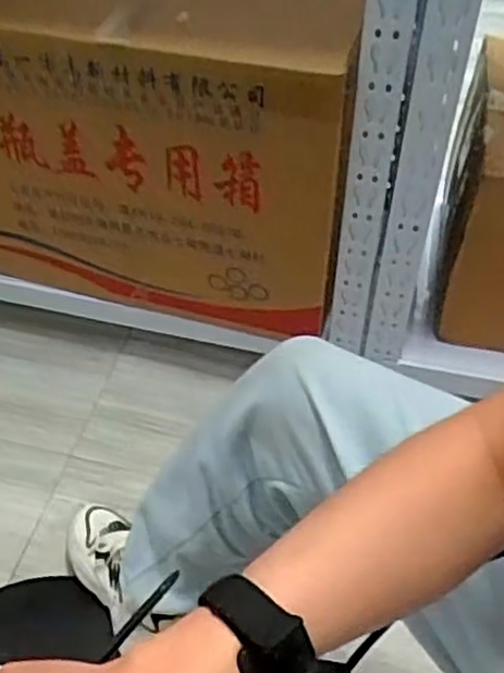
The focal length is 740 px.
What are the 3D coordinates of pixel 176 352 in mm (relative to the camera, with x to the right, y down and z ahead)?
(-133, 28, 1307)

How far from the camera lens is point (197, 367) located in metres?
1.303

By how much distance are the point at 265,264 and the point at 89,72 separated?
34.3cm

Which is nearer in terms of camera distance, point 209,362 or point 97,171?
point 97,171

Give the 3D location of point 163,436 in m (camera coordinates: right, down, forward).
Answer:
(-0.145, 0.163, 1.211)

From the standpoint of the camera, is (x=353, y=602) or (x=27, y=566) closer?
(x=353, y=602)

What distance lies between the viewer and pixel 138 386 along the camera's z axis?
128.2 cm

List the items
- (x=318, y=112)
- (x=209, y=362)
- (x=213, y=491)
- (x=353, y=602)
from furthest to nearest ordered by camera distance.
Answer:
1. (x=209, y=362)
2. (x=318, y=112)
3. (x=213, y=491)
4. (x=353, y=602)

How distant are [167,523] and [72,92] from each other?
21.53 inches

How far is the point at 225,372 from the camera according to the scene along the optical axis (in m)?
1.305

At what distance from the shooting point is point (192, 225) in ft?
3.421

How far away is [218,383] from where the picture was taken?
4.194 feet

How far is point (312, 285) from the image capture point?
105.2cm

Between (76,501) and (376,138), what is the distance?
69.1cm

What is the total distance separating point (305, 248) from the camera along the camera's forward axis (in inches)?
39.91

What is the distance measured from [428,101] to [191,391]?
649 millimetres

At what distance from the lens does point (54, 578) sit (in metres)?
1.016

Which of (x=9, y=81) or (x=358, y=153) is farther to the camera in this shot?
(x=9, y=81)

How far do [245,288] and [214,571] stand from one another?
0.448m

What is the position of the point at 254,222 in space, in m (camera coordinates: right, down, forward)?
(0.003, -0.153, 0.999)

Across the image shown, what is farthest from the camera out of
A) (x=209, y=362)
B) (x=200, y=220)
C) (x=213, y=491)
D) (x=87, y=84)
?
(x=209, y=362)

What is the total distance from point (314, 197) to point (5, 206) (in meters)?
0.500

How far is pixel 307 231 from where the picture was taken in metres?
0.990
